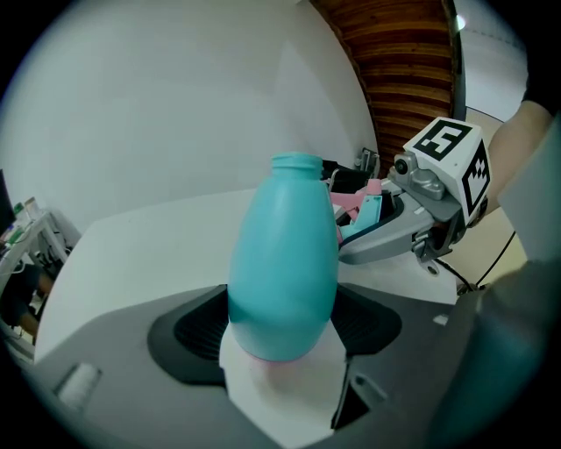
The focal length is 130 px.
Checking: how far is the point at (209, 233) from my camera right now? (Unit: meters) 0.227m.
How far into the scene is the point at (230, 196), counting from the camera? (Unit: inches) 14.8in.
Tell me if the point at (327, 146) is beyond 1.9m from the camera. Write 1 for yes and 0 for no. 0
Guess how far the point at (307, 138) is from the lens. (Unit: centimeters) 116.6cm.
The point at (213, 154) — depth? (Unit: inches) 32.4in.
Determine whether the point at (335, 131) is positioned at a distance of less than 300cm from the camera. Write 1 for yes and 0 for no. 1
